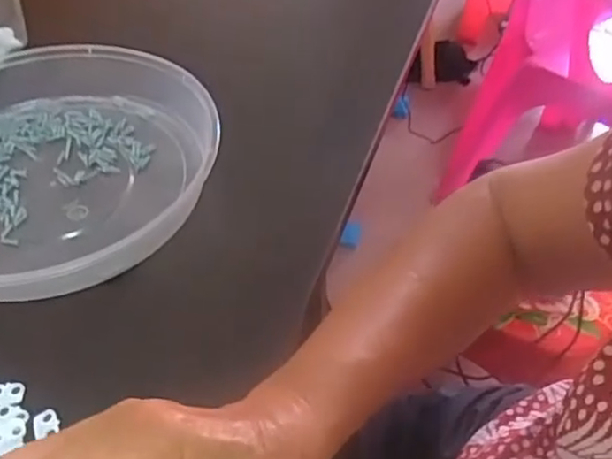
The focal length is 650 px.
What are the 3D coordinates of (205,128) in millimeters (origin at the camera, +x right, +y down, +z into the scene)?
(-72, -70, 473)

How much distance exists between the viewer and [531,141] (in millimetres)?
1738

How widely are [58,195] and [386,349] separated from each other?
0.886 feet

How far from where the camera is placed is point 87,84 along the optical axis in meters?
0.53

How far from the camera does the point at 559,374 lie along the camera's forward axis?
28.28 inches

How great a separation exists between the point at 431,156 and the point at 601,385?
1.37 metres

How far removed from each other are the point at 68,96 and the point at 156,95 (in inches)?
3.01

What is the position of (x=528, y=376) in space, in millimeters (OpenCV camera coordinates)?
(253, 168, 729)

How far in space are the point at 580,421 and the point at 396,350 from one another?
0.270 ft

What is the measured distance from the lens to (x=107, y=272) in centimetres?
38.6

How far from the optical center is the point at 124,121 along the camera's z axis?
50.2 cm

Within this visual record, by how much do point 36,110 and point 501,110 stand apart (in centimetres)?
95.4

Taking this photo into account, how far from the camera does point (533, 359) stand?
0.72 m

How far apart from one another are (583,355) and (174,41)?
2.012 feet

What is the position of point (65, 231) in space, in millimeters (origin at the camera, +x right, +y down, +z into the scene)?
(-158, 2, 424)

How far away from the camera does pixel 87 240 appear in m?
0.42

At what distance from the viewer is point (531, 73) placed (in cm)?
119.2

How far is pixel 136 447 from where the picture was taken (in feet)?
0.68
